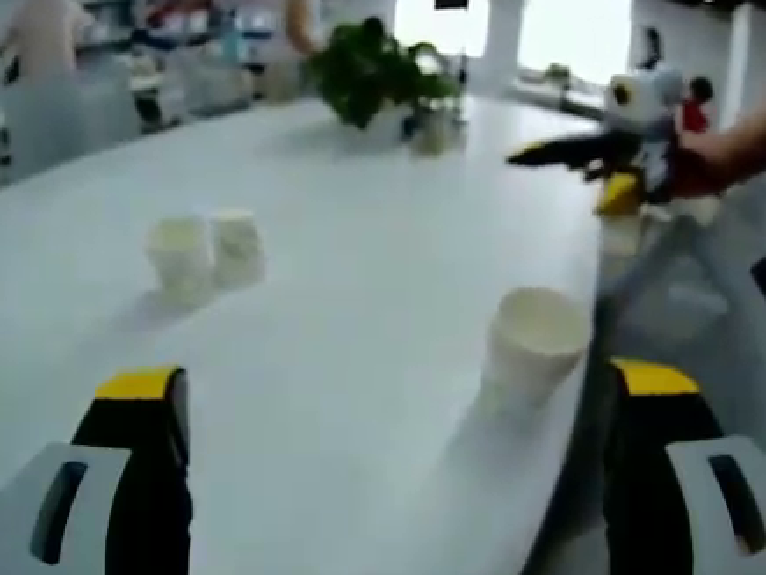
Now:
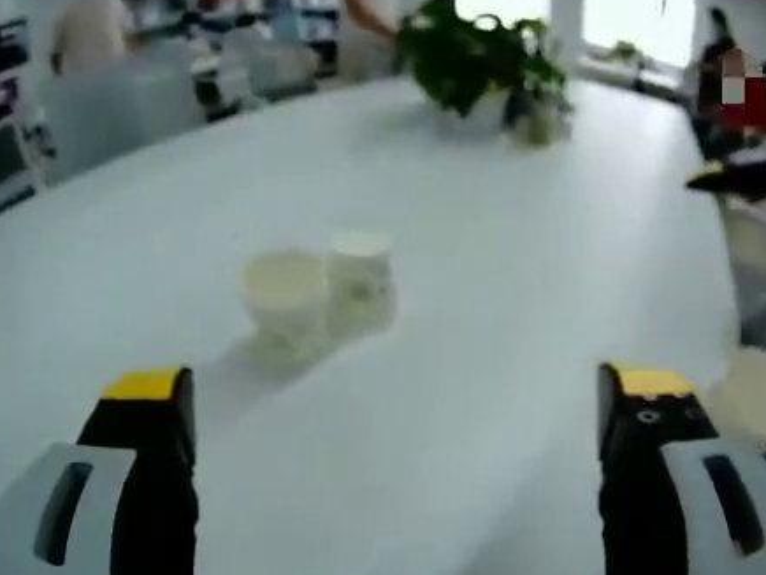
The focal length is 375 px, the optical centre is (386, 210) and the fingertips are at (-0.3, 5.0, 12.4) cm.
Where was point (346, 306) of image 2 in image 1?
[224, 264]
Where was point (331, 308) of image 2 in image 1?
[215, 271]
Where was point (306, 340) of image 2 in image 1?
[190, 282]
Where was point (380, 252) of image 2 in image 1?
[247, 216]
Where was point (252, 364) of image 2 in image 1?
[153, 310]
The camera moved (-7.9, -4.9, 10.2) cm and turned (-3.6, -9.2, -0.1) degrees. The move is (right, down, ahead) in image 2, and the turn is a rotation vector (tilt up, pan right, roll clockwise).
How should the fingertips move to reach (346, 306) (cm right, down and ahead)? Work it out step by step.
Same point in image 1: (224, 264)
Lens distortion: small
Without the rotation = (224, 264) rotated by (3.6, 9.2, 0.1) degrees = (292, 238)
Shift in y = 238 - 306 = -68 px
Pixels from centre = 238 - 210 = 28 px
Depth = (focal length × move down - pixels from centre × move ahead) / shift = (375 × (-4.9) - 28 × 10.2) / (-68) = (-1837.5 - 285.6) / (-68) = -2123.1 / (-68) = 31.2 cm
Right of the camera ≈ -3.3 cm
Down from the camera ≈ 8.2 cm
Offset = (right, down, depth) - fingertips = (-3.3, 8.2, 31.2) - (-0.3, 5.0, 12.4) = (-3.0, 3.2, 18.8) cm
Would the fingertips close on that exact spot? no
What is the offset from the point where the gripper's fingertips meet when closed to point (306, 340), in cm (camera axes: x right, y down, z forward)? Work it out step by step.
Same point in image 1: (190, 282)
Lens distortion: significant, but it mostly cancels in the depth
Without the rotation = (190, 282) rotated by (3.6, 9.2, 0.1) degrees = (263, 254)
Shift in y = 254 - 340 = -86 px
Pixels from centre = 254 - 210 = 44 px
Depth = (focal length × move down - pixels from centre × move ahead) / shift = (375 × (-4.9) - 44 × 10.2) / (-86) = (-1837.5 - 448.8) / (-86) = -2286.3 / (-86) = 26.6 cm
Right of the camera ≈ -6.0 cm
Down from the camera ≈ 9.7 cm
Offset = (right, down, depth) - fingertips = (-6.0, 9.7, 26.6) - (-0.3, 5.0, 12.4) = (-5.7, 4.7, 14.2) cm
Would the fingertips close on that exact spot? no
